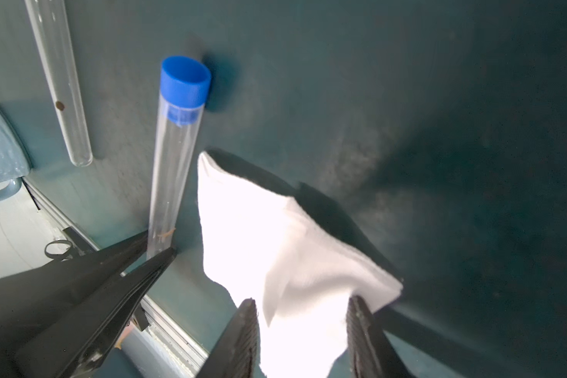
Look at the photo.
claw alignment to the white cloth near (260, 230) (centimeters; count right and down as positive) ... (-1.6, -1.7)
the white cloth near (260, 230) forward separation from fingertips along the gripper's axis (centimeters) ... 2.4
